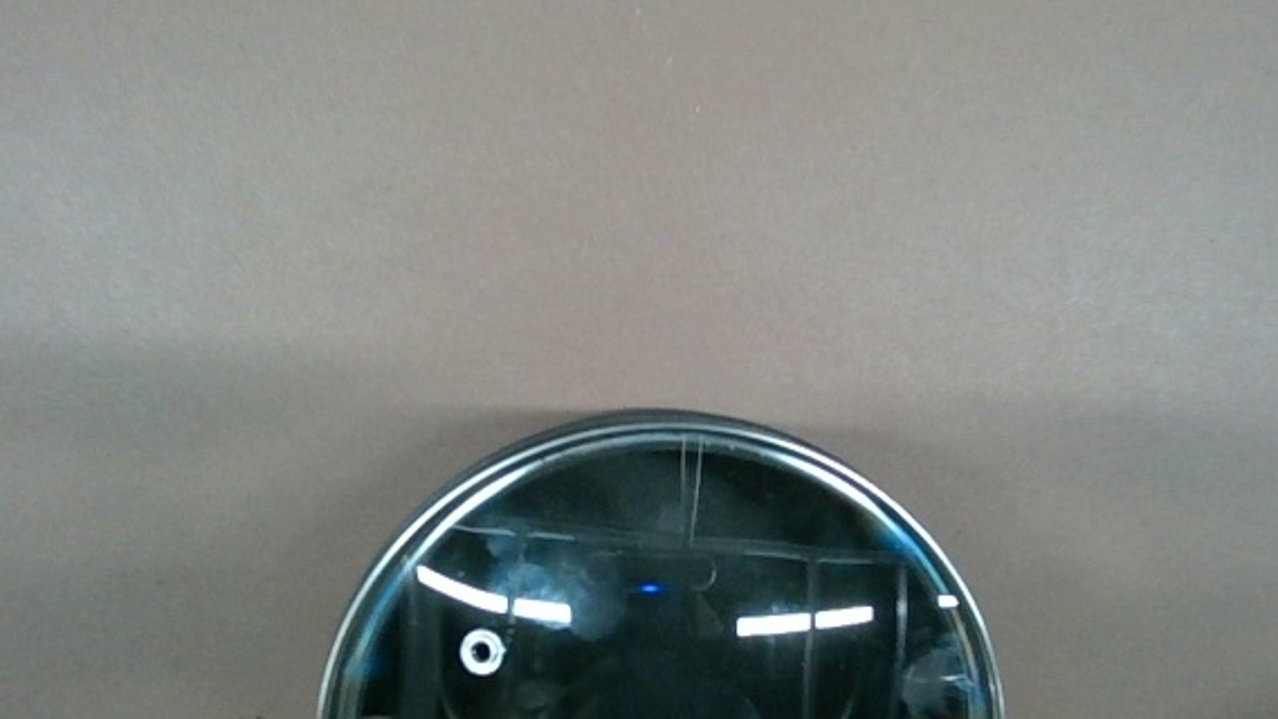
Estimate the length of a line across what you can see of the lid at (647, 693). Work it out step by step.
Actual size ≈ 16.9 cm
Endpoints: (322, 695), (998, 691)
Size in the image = √((998 - 322)² + (695 - 691)²) = 676 px
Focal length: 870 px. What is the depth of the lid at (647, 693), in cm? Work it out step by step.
Depth = focal length × actual size / size in the image = 870 × 16.9 / 676 = 21.7 cm
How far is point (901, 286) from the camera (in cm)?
29.2
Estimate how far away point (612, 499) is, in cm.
22.2
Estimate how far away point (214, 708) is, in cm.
29.2
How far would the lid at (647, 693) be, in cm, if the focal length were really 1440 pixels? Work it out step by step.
Depth = focal length × actual size / size in the image = 1440 × 16.9 / 676 = 36.0 cm
